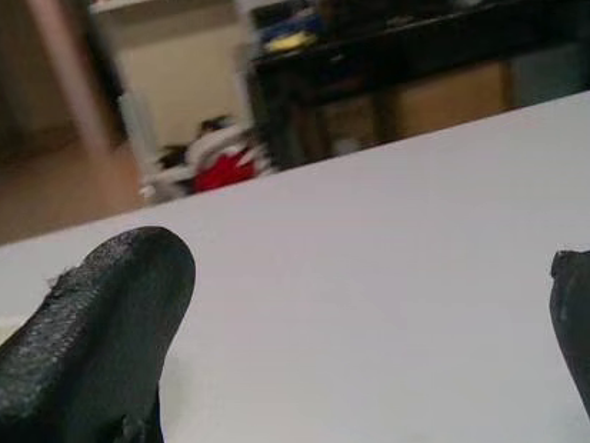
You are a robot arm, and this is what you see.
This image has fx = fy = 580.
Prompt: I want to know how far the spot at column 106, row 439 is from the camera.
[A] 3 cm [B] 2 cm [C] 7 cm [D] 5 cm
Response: [C] 7 cm

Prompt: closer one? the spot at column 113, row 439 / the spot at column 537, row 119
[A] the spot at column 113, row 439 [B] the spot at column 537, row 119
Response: [A] the spot at column 113, row 439

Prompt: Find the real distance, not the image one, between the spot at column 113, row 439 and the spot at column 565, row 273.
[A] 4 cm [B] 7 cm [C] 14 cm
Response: [B] 7 cm

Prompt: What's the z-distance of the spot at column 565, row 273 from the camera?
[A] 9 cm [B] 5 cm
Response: [A] 9 cm

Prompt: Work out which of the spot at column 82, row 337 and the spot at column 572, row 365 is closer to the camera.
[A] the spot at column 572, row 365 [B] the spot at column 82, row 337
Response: [B] the spot at column 82, row 337

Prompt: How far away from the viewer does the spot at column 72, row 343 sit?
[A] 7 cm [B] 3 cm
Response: [A] 7 cm

